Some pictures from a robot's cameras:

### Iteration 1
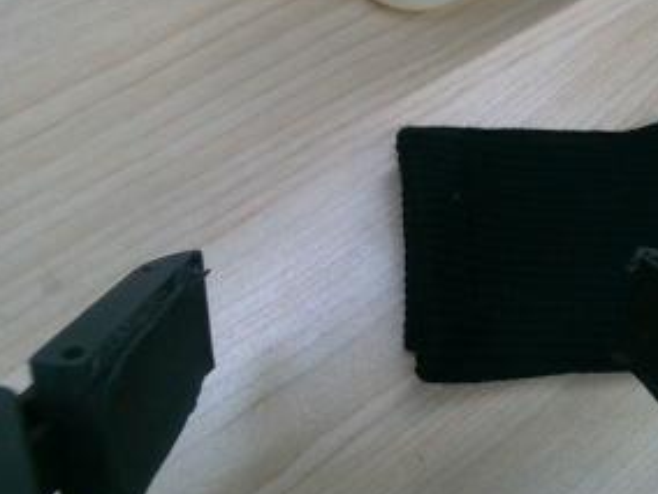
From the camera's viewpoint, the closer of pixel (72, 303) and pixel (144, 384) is pixel (144, 384).

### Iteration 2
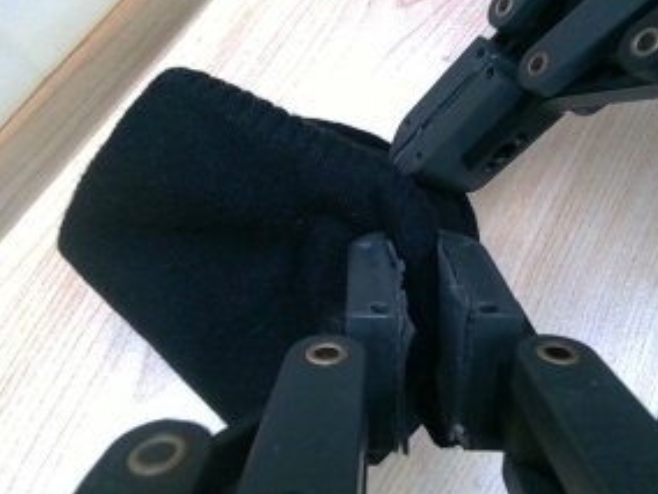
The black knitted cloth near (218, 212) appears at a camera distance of 93 millimeters.

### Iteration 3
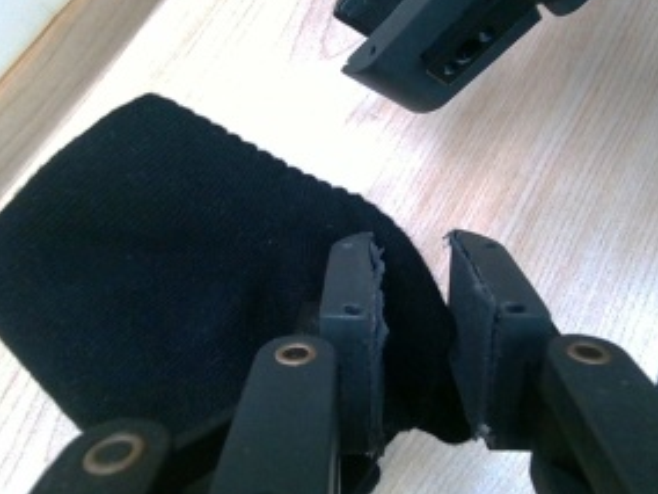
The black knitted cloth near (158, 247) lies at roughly 96 millimeters from the camera.

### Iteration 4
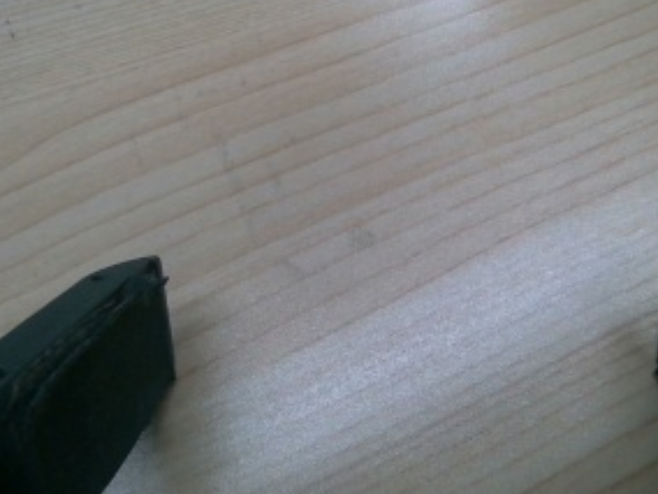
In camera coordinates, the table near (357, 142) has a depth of 120 millimeters.
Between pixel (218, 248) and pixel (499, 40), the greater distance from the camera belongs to pixel (499, 40).
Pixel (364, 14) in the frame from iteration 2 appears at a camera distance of 175 millimeters.
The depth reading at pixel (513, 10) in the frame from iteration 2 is 114 millimeters.
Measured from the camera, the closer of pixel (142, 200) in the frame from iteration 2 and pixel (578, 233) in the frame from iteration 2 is pixel (142, 200) in the frame from iteration 2.
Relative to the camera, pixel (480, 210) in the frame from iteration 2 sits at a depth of 156 millimeters.
